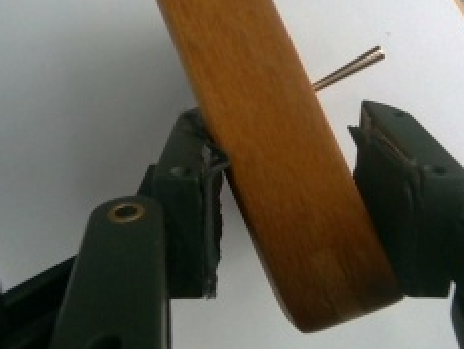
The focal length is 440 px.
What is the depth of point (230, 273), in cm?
19.8
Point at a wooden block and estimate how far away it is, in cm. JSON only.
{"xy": [251, 93], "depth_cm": 8.9}
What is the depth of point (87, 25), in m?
0.209
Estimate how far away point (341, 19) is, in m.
0.316
